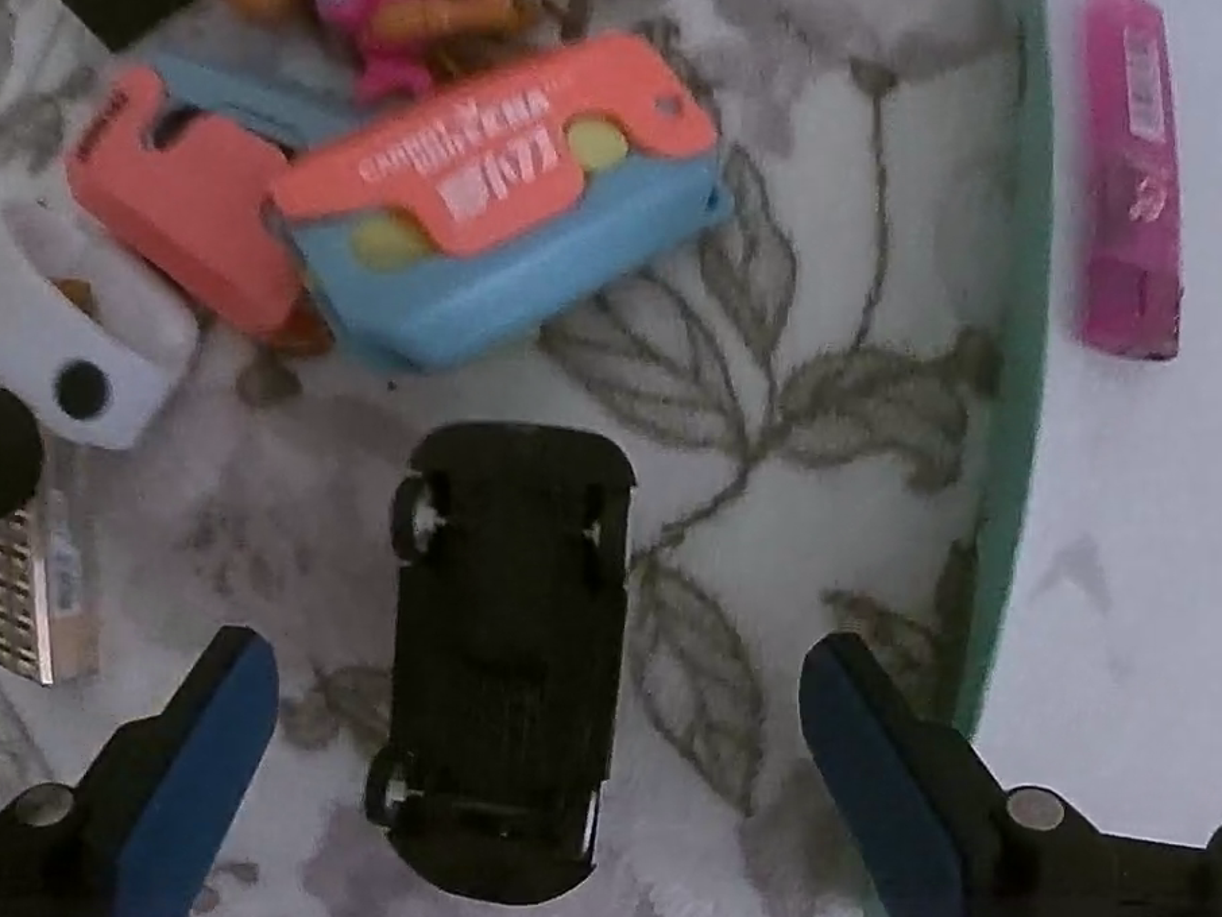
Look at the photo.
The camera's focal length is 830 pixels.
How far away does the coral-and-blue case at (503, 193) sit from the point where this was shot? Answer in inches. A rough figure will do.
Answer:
5 inches.
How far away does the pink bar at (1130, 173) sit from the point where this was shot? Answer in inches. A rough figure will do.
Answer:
5 inches.
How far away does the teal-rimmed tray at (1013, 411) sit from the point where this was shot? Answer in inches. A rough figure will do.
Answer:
5 inches.
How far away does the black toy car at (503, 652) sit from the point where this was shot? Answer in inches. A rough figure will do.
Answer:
5 inches.
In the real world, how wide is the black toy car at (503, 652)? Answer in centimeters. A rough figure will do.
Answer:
3 centimeters.
